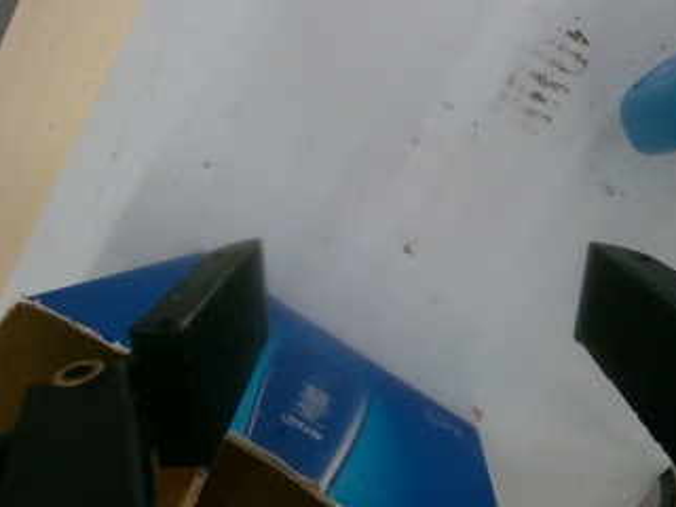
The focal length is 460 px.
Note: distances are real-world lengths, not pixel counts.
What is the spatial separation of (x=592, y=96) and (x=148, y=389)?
321 millimetres

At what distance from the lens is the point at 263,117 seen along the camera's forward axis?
32.6cm

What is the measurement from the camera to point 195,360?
0.246ft

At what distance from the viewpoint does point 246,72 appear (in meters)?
0.324

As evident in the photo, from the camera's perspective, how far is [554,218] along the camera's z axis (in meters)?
0.307

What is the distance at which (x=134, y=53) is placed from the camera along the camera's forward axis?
0.333 metres

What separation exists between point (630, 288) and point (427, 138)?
0.244 m

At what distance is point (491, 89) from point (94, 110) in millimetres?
281

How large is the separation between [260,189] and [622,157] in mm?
251

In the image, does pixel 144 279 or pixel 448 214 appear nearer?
pixel 144 279

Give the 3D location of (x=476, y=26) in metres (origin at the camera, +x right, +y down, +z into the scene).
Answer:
(0.092, -0.151, 0.296)

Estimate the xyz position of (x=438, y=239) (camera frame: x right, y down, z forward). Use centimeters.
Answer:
(7.2, -1.0, 32.1)

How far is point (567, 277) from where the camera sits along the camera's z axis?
0.312 meters

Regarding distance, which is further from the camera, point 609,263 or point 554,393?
point 554,393

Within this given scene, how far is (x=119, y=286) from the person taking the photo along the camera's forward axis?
0.789 ft

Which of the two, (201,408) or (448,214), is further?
(448,214)

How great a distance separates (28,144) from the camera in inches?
14.88

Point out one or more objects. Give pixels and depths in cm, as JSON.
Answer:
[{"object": "sheet", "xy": [552, 64], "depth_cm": 29.2}]
